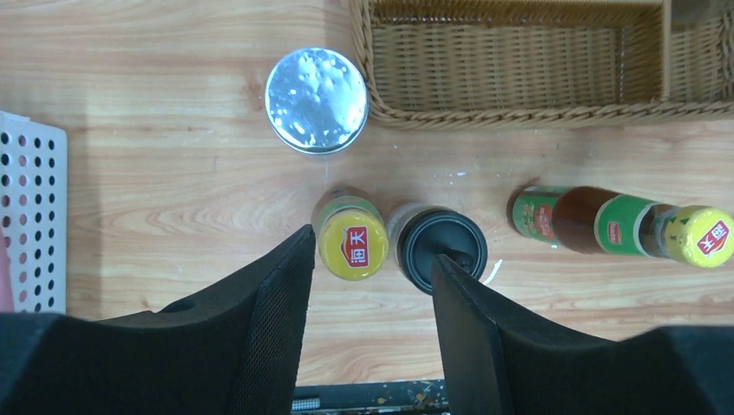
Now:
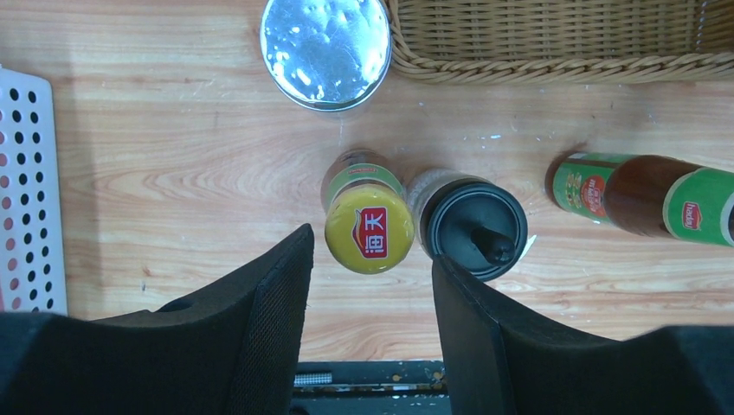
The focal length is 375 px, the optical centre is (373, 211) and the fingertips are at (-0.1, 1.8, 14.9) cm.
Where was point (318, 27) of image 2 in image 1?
[310, 89]
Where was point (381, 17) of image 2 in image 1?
[359, 82]
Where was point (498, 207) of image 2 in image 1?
[461, 231]
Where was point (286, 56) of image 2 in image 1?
[285, 112]
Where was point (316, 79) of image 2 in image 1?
[309, 129]
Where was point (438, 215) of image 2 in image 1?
[411, 239]
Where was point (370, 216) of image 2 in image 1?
[354, 233]
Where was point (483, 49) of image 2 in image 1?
[447, 101]
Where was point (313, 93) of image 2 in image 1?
[307, 140]
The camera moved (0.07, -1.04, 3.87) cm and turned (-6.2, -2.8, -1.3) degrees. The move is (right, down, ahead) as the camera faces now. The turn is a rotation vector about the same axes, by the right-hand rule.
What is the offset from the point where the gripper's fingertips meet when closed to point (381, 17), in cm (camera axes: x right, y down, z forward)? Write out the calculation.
Same point in image 1: (359, 82)
Lens distortion: small
Without the rotation = (359, 82) rotated by (6.2, 2.8, 1.3) degrees = (381, 35)
Shift in y = 35 − 17 = 18 px
Pixels from centre = 35 − 211 = -176 px
Depth = (focal length × move down − pixels from centre × move ahead) ÷ shift = (375 × (-1.04) − (-176) × 3.87) ÷ 18 = (-390 − (-681.12)) ÷ 18 = 291.12 ÷ 18 = 16.2 cm
Right of the camera = (x − centre x) × depth ÷ focal length = (381 − 373) × 16.2 ÷ 375 = 0.3 cm
Down from the camera = (y − centre y) × depth ÷ focal length = (17 − 211) × 16.2 ÷ 375 = -8.4 cm
Offset = (right, down, depth) − fingertips = (0.3, -8.4, 16.2) − (-0.1, 1.8, 14.9) = (0.4, -10.2, 1.3) cm
Is that point where the fingertips would close? no
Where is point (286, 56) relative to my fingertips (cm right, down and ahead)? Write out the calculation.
Same point in image 1: (285, 112)
Lens distortion: small
Without the rotation = (285, 112) rotated by (6.2, 2.8, 1.3) degrees = (304, 67)
Shift in x = 304 − 286 = 18 px
Pixels from centre = 304 − 373 = -69 px
Depth = (focal length × move right − pixels from centre × move ahead) ÷ shift = (375 × 0.07 − (-69) × 3.87) ÷ 18 = (26.25 − (-267.03)) ÷ 18 = 293.28 ÷ 18 = 16.3 cm
Right of the camera = (x − centre x) × depth ÷ focal length = (286 − 373) × 16.3 ÷ 375 = -3.8 cm
Down from the camera = (y − centre y) × depth ÷ focal length = (56 − 211) × 16.3 ÷ 375 = -6.7 cm
Offset = (right, down, depth) − fingertips = (-3.8, -6.7, 16.3) − (-0.1, 1.8, 14.9) = (-3.7, -8.5, 1.4) cm
Is that point where the fingertips would close? no
